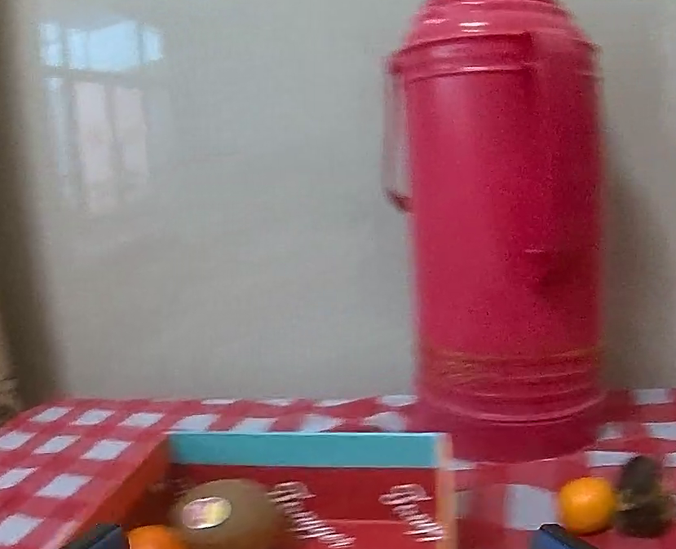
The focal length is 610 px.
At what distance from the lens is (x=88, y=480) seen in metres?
0.408

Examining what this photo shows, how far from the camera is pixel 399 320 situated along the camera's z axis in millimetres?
557

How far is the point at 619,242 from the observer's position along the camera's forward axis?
50.3cm

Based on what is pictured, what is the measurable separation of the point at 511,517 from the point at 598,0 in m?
0.438

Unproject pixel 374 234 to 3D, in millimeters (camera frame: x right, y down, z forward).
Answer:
(33, -37, 551)

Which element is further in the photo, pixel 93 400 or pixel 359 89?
pixel 93 400

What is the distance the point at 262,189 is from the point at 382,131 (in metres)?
0.123

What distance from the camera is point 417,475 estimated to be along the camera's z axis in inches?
12.82

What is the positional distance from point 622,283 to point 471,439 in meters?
0.223

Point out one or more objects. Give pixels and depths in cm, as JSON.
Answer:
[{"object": "small orange", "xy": [585, 506], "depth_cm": 29.6}, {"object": "tall red thermos", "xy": [498, 210], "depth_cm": 36.8}, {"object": "red tray", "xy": [416, 529], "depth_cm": 32.3}, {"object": "stickered kiwi", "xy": [222, 522], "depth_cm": 28.3}]

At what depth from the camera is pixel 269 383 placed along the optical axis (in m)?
0.596

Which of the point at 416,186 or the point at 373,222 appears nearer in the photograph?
the point at 416,186

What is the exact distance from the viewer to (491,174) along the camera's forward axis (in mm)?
367

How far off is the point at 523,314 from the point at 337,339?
23.3cm

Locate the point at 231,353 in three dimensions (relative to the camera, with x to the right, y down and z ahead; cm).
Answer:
(-10.7, 7.7, 60.0)

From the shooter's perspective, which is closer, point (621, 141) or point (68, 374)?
point (621, 141)

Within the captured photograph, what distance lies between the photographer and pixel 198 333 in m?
0.605

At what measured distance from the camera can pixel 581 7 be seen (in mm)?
477
